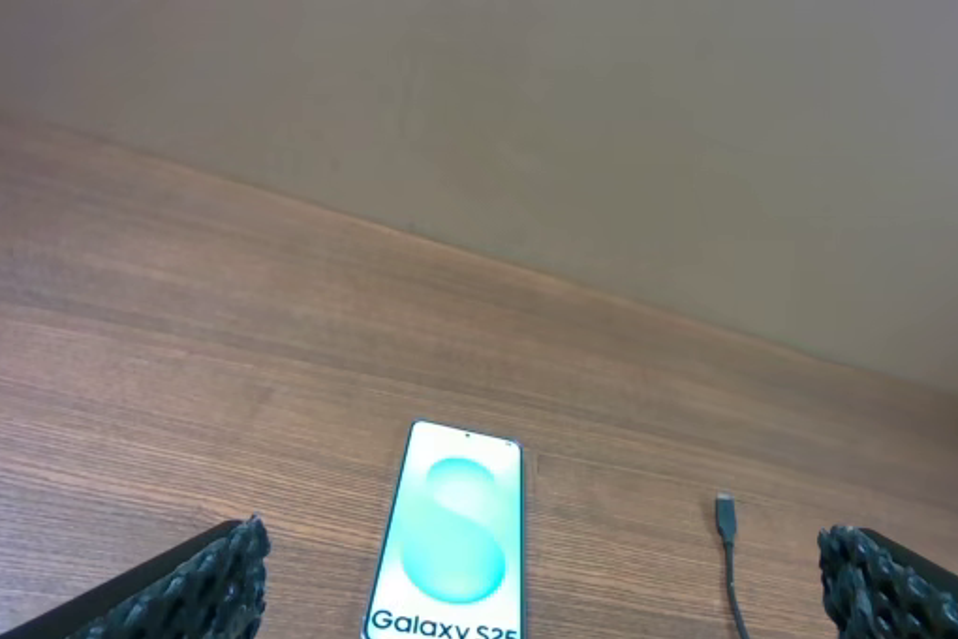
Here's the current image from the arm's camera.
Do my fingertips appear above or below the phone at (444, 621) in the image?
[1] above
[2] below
[1]
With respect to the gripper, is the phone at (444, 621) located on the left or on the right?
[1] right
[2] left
[2]
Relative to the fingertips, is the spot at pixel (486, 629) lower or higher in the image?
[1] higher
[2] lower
[2]
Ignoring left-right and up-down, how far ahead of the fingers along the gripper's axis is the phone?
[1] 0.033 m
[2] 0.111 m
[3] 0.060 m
[2]
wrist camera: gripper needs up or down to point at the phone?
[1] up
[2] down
[2]
